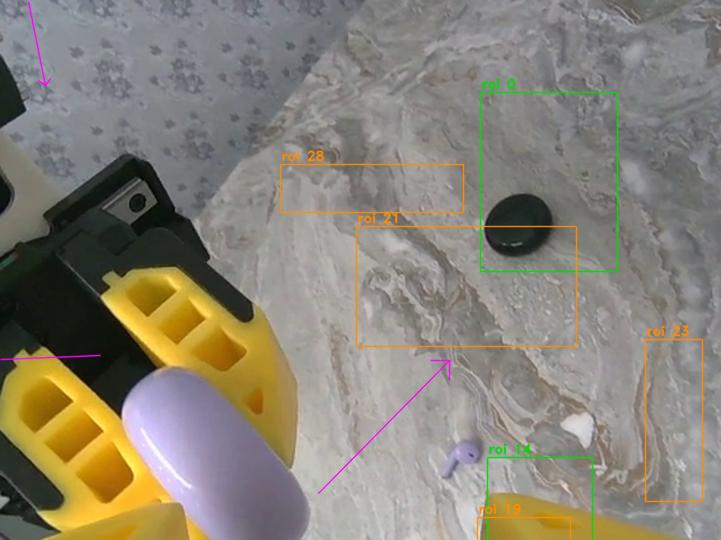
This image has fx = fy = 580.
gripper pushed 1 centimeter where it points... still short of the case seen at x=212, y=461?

yes

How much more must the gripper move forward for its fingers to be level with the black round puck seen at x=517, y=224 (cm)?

About 33.2 centimeters, forward only.

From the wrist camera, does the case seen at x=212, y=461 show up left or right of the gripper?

I'm going with left.

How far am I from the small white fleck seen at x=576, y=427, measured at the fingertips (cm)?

roughly 30.7 centimeters

